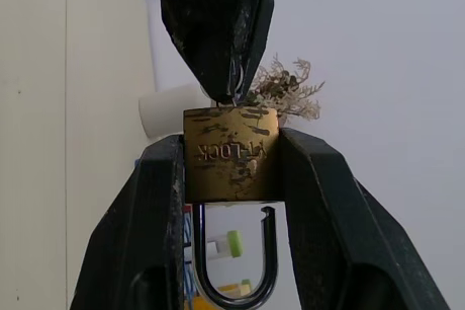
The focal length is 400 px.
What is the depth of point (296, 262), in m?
0.08
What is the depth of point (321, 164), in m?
0.08
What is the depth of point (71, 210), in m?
0.32
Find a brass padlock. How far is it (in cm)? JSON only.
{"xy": [230, 141], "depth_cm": 9.5}
